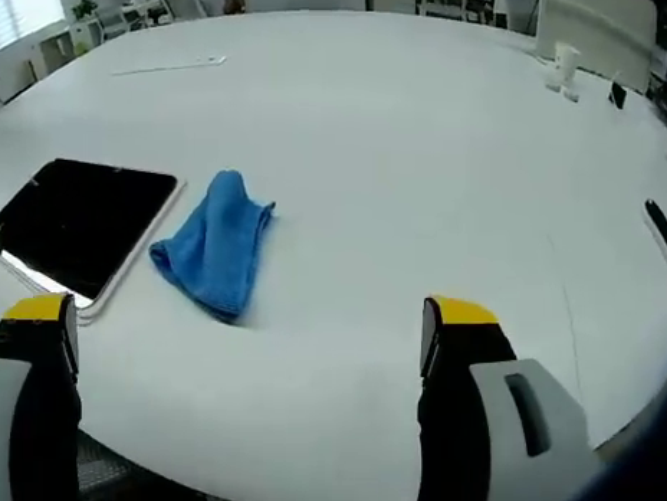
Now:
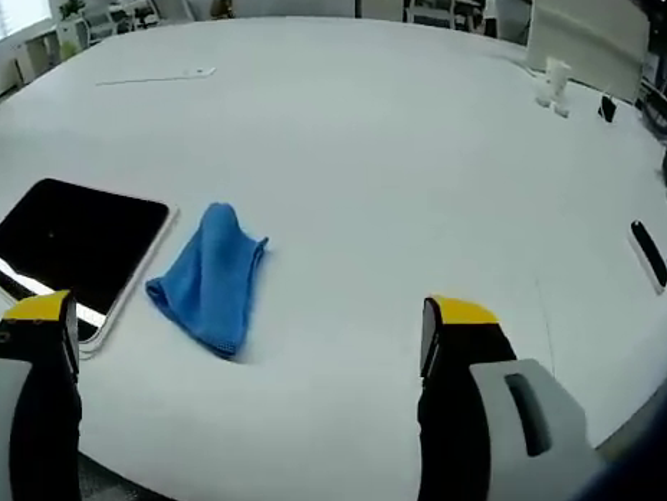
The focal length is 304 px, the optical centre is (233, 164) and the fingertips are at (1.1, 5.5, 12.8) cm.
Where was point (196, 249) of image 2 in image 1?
[202, 214]
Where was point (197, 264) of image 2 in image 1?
[202, 226]
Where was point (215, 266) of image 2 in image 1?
[220, 227]
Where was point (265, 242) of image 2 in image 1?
[271, 207]
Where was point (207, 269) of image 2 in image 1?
[212, 231]
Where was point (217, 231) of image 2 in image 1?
[224, 195]
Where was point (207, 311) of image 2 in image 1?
[210, 272]
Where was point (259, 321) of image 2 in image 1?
[264, 284]
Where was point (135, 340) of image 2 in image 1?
[137, 305]
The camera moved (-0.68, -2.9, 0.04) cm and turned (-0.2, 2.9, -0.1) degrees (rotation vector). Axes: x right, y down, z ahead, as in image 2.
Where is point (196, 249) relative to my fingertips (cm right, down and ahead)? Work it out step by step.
Same point in image 1: (202, 214)
Lens distortion: too large to triangulate
Estimated depth ≈ 23.3 cm
Right of the camera ≈ -2.9 cm
Down from the camera ≈ 6.8 cm
Offset = (right, down, depth) - fingertips = (-2.9, 6.8, 23.3) - (1.1, 5.5, 12.8) = (-4.0, 1.3, 10.5) cm
Between the fingers? no
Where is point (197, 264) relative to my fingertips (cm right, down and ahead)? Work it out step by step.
Same point in image 1: (202, 226)
Lens distortion: too large to triangulate
Estimated depth ≈ 22.0 cm
Right of the camera ≈ -2.7 cm
Down from the camera ≈ 7.5 cm
Offset = (right, down, depth) - fingertips = (-2.7, 7.5, 22.0) - (1.1, 5.5, 12.8) = (-3.8, 2.0, 9.2) cm
Between the fingers? no
